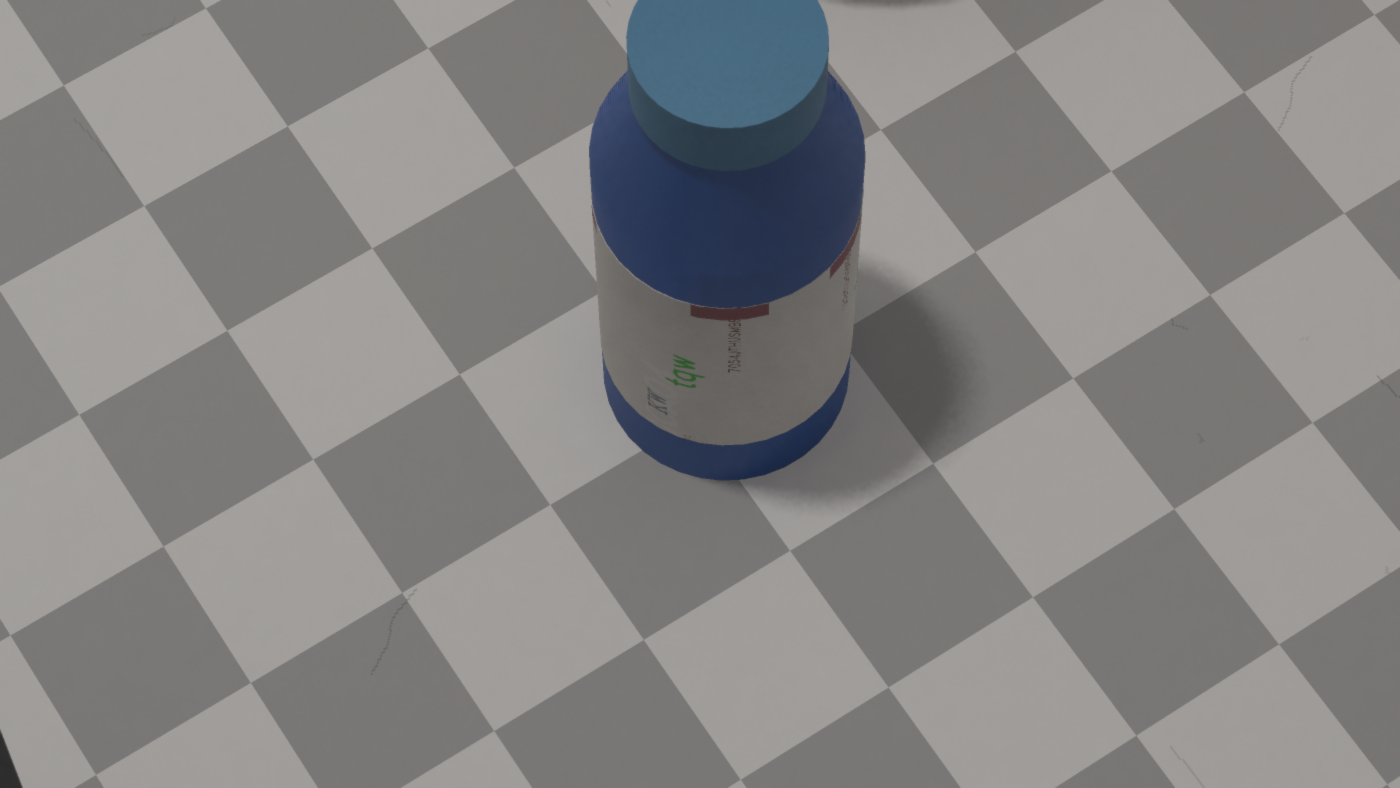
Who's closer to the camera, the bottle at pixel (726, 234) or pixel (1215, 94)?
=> The bottle at pixel (726, 234) is closest.
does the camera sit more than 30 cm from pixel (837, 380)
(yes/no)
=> Yes.
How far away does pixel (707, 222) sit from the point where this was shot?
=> Close to 54.9 cm.
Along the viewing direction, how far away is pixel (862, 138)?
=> About 56.5 cm from the camera.
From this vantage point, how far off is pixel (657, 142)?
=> Its depth is about 54.1 cm.
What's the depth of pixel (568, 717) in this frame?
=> Its depth is about 60.8 cm.
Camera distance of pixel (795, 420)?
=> About 61.2 cm from the camera.
